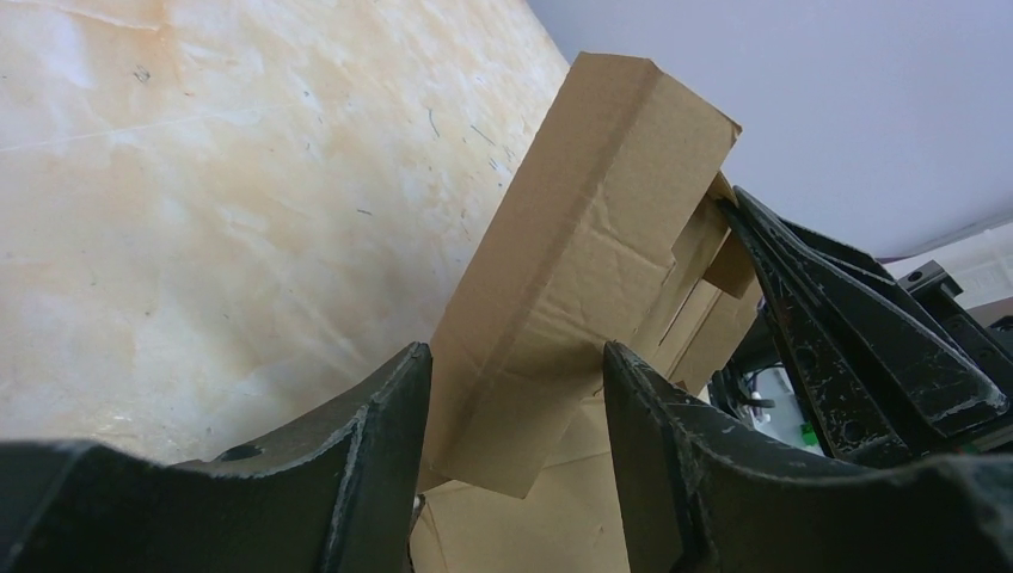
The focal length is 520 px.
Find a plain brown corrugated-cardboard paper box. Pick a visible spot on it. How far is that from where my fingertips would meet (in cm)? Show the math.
Where the fingertips would meet: at (515, 353), depth ≈ 14.9 cm
Plain brown corrugated-cardboard paper box: at (589, 265), depth ≈ 14.2 cm
Ahead = object depth - fingertip depth = 14.2 - 14.9 = -0.7 cm
Right of the fingertips ≈ 2.0 cm
Down from the fingertips ≈ -2.5 cm
Total distance = sqrt(ahead^2 + right^2 + down^2) = sqrt((-0.7)^2 + 2.0^2 + (-2.5)^2) = 3.3 cm
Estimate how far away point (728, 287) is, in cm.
25.0
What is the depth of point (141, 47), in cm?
15.9
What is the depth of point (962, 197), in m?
0.749
